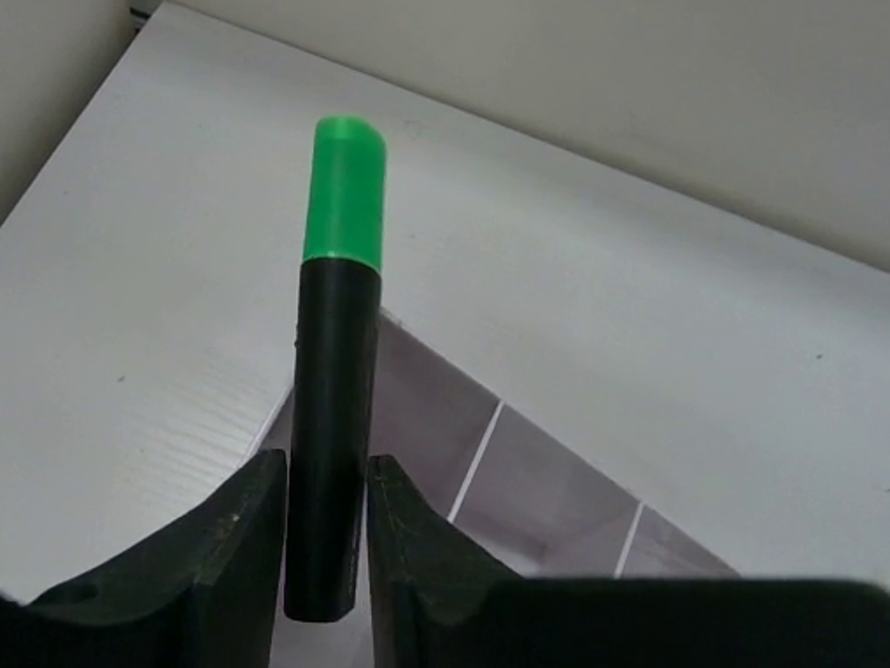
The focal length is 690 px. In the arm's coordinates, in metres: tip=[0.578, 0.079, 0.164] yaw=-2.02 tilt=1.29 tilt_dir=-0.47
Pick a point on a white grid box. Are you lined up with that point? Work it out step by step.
White grid box: at (549, 483)
Going straight down, the gripper lands at: (323, 465)
Error right in the picture ≈ 0.072 m
Error up in the picture ≈ 0.014 m (as if seen from straight overhead; perspective puts the point's pixel below the landing spot)
Picture right, in the arm's axes = (cos(yaw), sin(yaw)) = (cos(-2.02), sin(-2.02)) = (-0.434, -0.901)
Picture up, in the arm's axes = (-sin(yaw), cos(yaw)) = (0.901, -0.434)
Move = error right × picture right + error up × picture up = 0.072 × (-0.434, -0.901) + 0.014 × (0.901, -0.434) = (-0.019, -0.071) m
Goal = tip + move = (0.578, 0.079) + (-0.019, -0.071) = (0.559, 0.008) m
Distance to move = √((-0.019)² + (-0.071)²) = 0.073 m
Lined up (within 0.02 m)? 0.073 ≥ 0.02, so no
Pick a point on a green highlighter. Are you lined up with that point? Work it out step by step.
Green highlighter: at (339, 307)
Going straight down, the gripper lands at: (323, 465)
Error right in the picture ≈ 0.002 m
Error up in the picture ≈ 0.026 m
Picture right, in the arm's axes = (cos(yaw), sin(yaw)) = (cos(-2.02), sin(-2.02)) = (-0.434, -0.901)
Picture up, in the arm's axes = (-sin(yaw), cos(yaw)) = (0.901, -0.434)
Move = error right × picture right + error up × picture up = 0.002 × (-0.434, -0.901) + 0.026 × (0.901, -0.434) = (0.023, -0.013) m
Goal = tip + move = (0.578, 0.079) + (0.023, -0.013) = (0.601, 0.066) m
Distance to move = √(0.023² + (-0.013)²) = 0.026 m
Lined up (within 0.02 m)? 0.026 ≥ 0.02, so no
